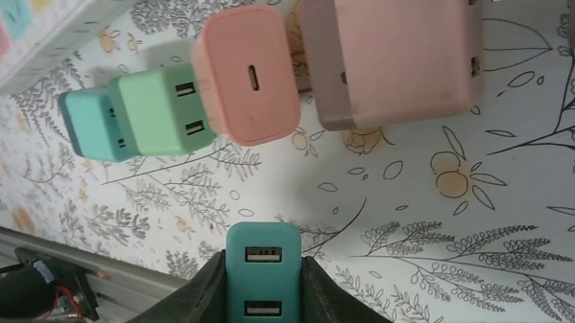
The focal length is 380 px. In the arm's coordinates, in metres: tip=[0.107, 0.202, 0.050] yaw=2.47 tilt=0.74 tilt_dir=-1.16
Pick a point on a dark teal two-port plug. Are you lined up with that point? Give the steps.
Dark teal two-port plug: pixel (263, 282)
Going straight down, the gripper lands at: (320, 222)
Offset right in the picture: about 0.013 m, after correcting for the viewing angle (in raw pixels, the point is left of the landing spot)
Offset up in the picture: about 0.009 m, after correcting for the viewing angle (in raw pixels, the point is below the landing spot)
Picture right, in the arm's axes = (cos(yaw), sin(yaw)) = (cos(2.47), sin(2.47)) = (-0.783, 0.622)
Picture up, in the arm's axes = (-sin(yaw), cos(yaw)) = (-0.622, -0.783)
Move = offset right * picture right + offset up * picture up = 0.013 * (-0.783, 0.622) + 0.009 * (-0.622, -0.783) = (-0.016, 0.001) m
Goal = tip + move = (0.107, 0.202) + (-0.016, 0.001) = (0.091, 0.203) m
Distance to move = sqrt((-0.016)^2 + 0.001^2) = 0.016 m
Lined up (within 0.02 m)? 0.016 < 0.02, so yes
